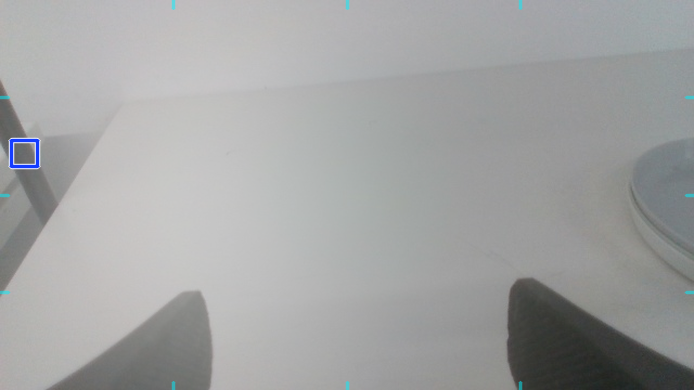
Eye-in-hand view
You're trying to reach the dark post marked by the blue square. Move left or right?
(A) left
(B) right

A

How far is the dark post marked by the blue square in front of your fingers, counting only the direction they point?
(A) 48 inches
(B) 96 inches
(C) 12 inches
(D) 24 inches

C

